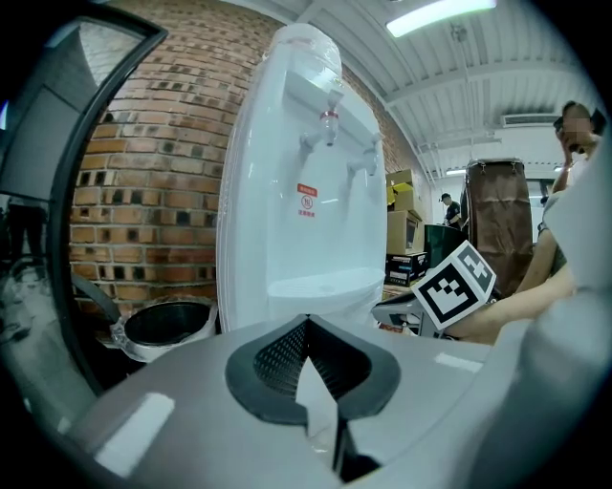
In this picture, how far from the camera is the point at (414,184)?
[A] 0.643 m
[B] 1.060 m
[A] 0.643 m
At what distance from the camera does the point at (188,170) appear?
[A] 0.189 m
[B] 0.373 m
[B] 0.373 m
Now determine: the point at (300,287) or the point at (250,258), which is farther from the camera?
[A] the point at (250,258)
[B] the point at (300,287)
[B] the point at (300,287)
Distance of the point at (267,143) from the lens?
[A] 0.122 m
[B] 0.086 m
[A] 0.122 m
